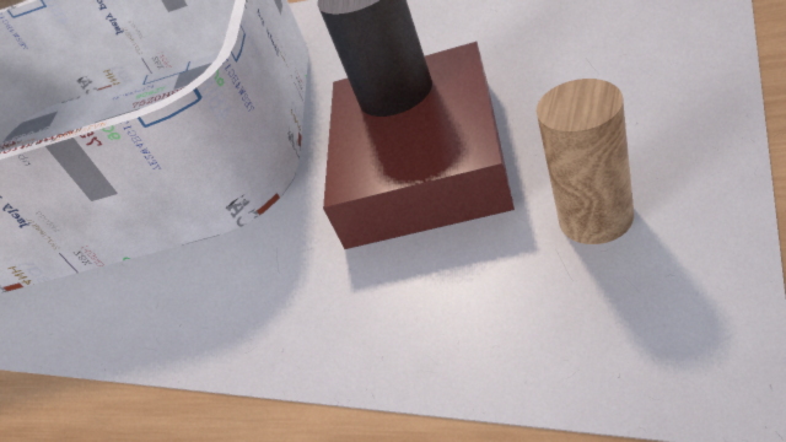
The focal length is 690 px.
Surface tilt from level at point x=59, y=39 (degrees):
90 deg
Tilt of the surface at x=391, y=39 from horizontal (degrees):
90 deg
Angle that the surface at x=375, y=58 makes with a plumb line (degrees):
0 deg
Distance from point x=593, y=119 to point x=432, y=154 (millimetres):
95 mm
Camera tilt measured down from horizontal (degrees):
42 deg
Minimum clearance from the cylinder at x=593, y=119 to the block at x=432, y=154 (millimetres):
23 mm
